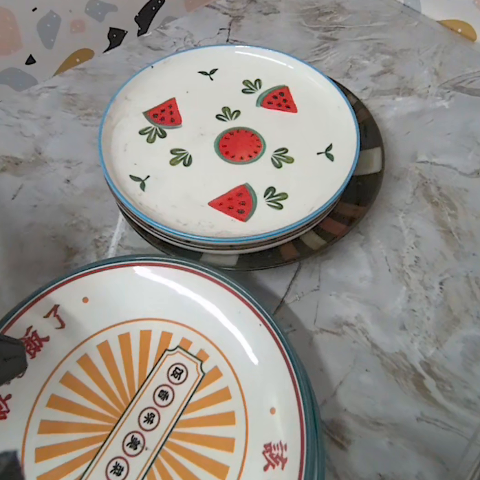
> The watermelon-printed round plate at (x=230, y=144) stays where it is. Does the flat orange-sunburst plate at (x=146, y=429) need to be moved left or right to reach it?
right
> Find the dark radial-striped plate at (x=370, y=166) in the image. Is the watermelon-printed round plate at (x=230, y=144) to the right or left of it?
left
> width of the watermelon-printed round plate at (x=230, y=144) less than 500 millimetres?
yes
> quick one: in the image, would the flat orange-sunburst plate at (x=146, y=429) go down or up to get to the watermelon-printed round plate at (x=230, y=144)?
up
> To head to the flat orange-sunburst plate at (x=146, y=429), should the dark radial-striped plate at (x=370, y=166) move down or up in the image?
down
